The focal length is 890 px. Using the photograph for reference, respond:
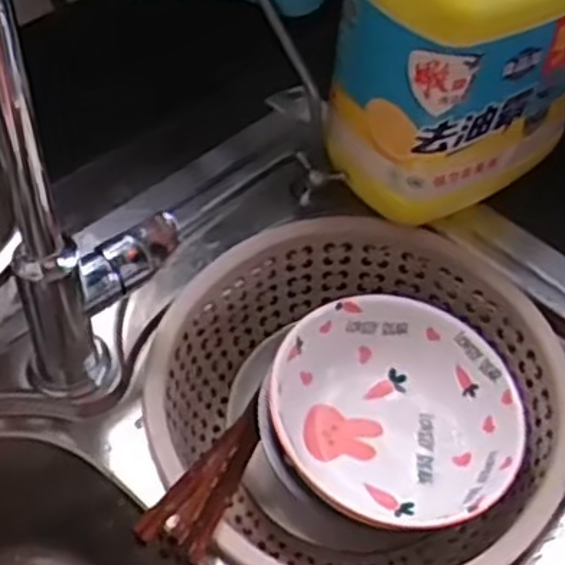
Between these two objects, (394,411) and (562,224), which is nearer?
(394,411)

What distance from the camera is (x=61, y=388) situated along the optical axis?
0.627m

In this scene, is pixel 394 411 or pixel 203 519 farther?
pixel 394 411

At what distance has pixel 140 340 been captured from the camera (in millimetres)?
648

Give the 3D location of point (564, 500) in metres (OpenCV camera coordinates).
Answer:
(0.185, 0.142, 0.593)

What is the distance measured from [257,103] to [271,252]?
0.568ft

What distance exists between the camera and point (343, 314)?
65.6 centimetres

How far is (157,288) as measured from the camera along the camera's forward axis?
68.3 centimetres

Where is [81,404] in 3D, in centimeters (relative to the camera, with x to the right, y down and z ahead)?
(-13.9, 8.3, 62.9)

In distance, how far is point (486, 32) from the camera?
0.569m

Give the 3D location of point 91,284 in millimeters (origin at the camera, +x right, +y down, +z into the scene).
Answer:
(-124, 1, 582)

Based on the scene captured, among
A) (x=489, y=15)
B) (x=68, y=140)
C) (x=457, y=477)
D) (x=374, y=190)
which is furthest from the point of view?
(x=68, y=140)

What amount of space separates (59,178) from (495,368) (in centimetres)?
43.2

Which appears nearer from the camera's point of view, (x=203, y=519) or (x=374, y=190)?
(x=203, y=519)

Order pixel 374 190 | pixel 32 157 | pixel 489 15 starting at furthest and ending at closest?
pixel 374 190 > pixel 489 15 > pixel 32 157

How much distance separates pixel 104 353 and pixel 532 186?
1.254 ft

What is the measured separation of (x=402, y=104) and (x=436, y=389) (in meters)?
0.212

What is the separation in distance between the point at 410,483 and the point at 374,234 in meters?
0.205

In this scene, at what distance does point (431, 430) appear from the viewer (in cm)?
65.5

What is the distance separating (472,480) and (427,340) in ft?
0.343

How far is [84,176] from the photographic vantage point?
82.6cm

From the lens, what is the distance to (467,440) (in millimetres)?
647

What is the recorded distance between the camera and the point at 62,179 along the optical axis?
0.823 metres
